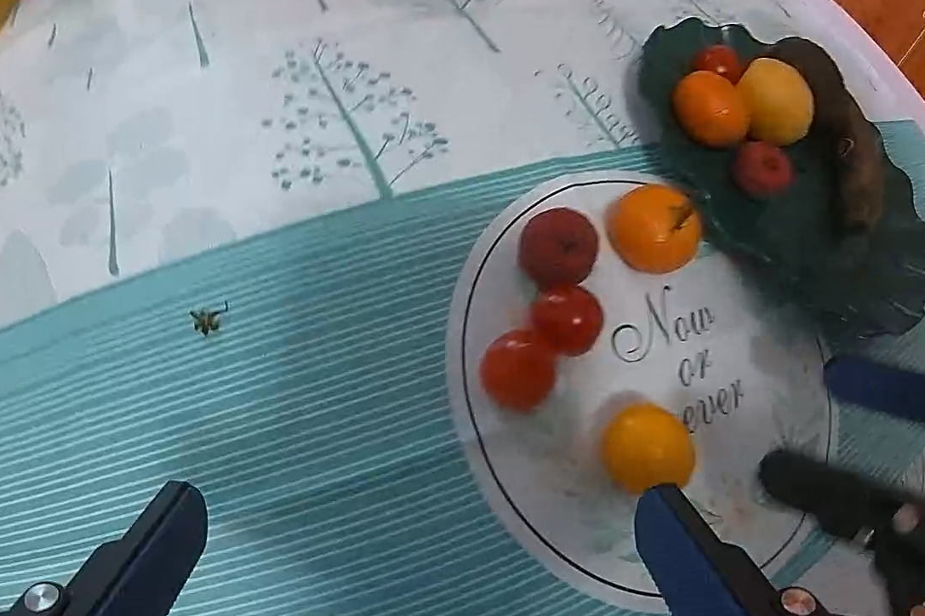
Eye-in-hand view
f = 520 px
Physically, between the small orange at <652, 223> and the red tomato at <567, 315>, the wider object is the small orange.
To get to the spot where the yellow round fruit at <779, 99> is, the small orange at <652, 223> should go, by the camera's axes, 109 millimetres to the right, 88 millimetres up and 25 millimetres forward.
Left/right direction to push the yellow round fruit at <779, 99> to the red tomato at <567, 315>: left.
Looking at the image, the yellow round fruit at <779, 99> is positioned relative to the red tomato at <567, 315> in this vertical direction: up.
